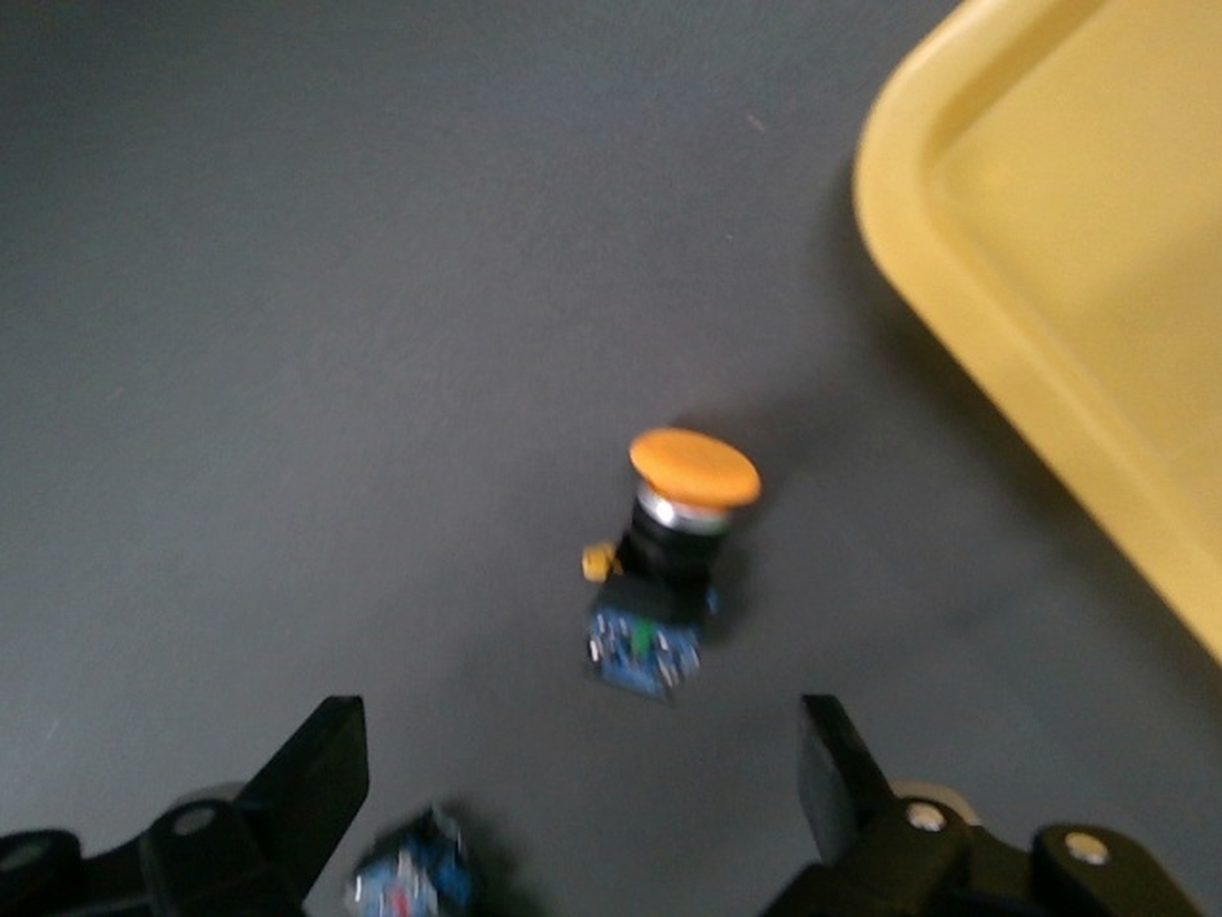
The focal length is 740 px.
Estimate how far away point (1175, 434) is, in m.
0.21
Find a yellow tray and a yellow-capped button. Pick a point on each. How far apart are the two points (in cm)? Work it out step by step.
Yellow tray: pixel (1041, 151), depth ≈ 19.7 cm
Yellow-capped button: pixel (690, 467), depth ≈ 21.7 cm
Gap across the image ≈ 12.6 cm
Depth gap = 21.7 - 19.7 = 2.0 cm
Total distance = sqrt(gap across the image^2 + depth gap^2) = sqrt(12.6^2 + 2.0^2) = 12.8 cm
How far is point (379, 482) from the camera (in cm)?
26.0
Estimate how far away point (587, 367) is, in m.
0.24
